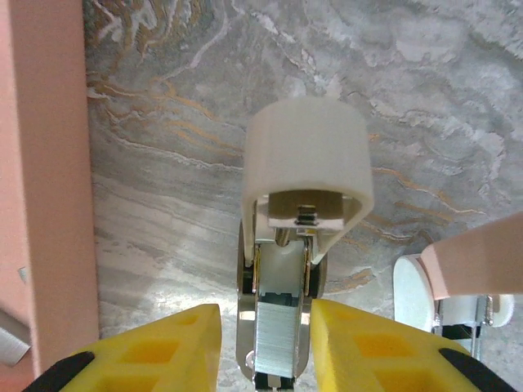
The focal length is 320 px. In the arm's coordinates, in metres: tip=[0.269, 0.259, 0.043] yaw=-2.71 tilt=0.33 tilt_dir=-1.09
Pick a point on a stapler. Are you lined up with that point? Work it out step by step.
Stapler: pixel (282, 245)
Where the gripper would land: (266, 304)
Error right in the image ≈ 0.005 m
Error up in the image ≈ 0.021 m
Image right, in the arm's axes = (cos(yaw), sin(yaw)) = (cos(-2.71), sin(-2.71)) = (-0.908, -0.418)
Image up, in the arm's axes = (-sin(yaw), cos(yaw)) = (0.418, -0.908)
Move = error right × image right + error up × image up = 0.005 × (-0.908, -0.418) + 0.021 × (0.418, -0.908) = (0.004, -0.021) m
Goal = tip + move = (0.269, 0.259) + (0.004, -0.021) = (0.273, 0.238) m
Distance to move = √(0.004² + (-0.021)²) = 0.021 m
Lined up (within 0.02 m)? 0.021 ≥ 0.02, so no
